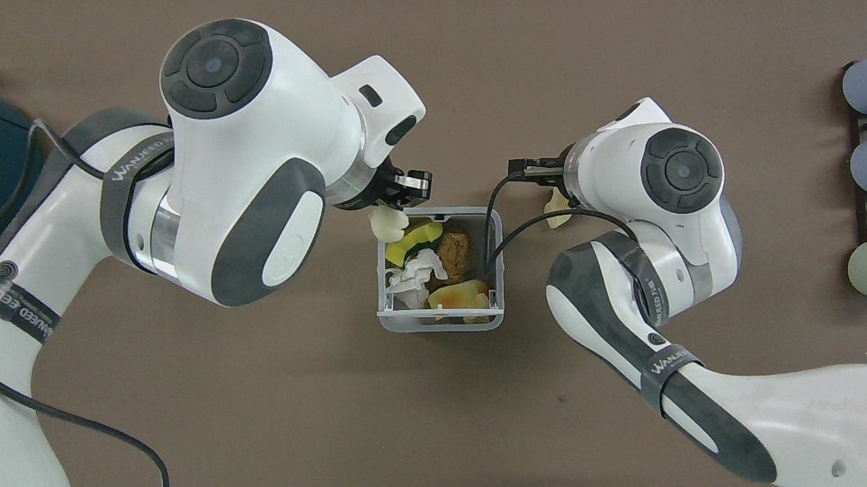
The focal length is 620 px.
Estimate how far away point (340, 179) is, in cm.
47.0
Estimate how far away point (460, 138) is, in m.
0.876
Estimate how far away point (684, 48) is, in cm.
88.6
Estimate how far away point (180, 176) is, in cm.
37.1
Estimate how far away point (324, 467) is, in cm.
82.0
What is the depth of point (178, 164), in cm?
37.0
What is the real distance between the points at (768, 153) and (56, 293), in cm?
86.8
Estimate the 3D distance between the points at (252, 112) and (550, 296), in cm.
32.3
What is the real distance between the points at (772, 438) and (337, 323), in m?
0.564
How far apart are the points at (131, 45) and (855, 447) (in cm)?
96.4
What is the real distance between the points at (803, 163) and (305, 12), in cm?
74.3
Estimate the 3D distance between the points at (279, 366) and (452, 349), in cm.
23.9
